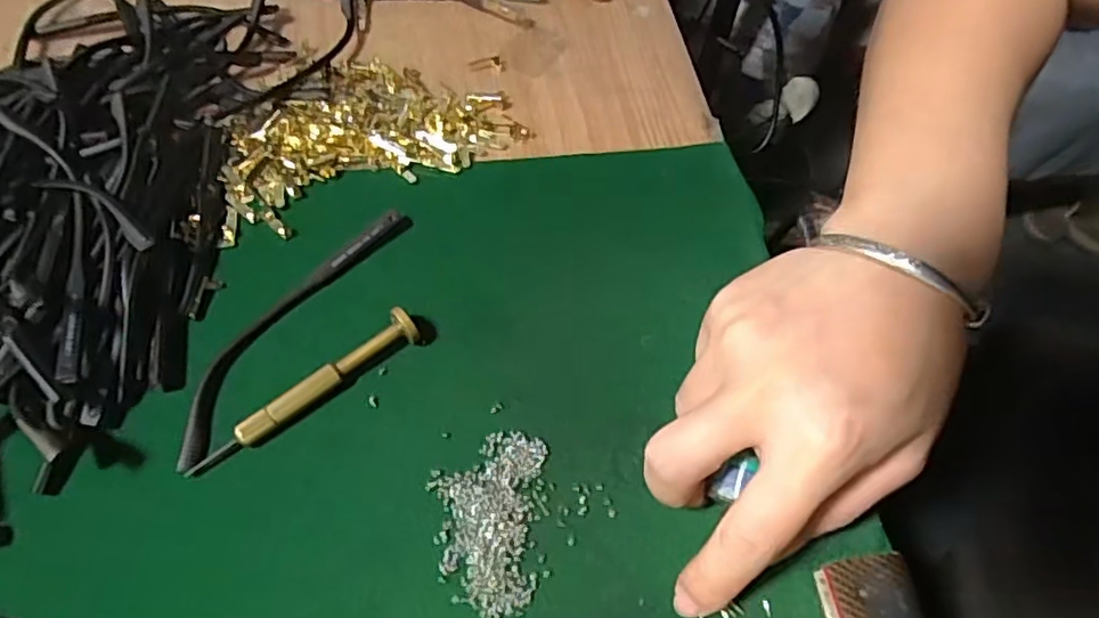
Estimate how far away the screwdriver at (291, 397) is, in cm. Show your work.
Opposite edges: (183, 474), (419, 326)
True size across the line of sight ≈ 10.3 cm
Size in pixels = √((419 - 183)² + (474 - 326)²) = 279 px
Focal length ≈ 680 px
Depth = focal length · true size / size in pixels = 680 · 10.3 / 279 = 25.1 cm
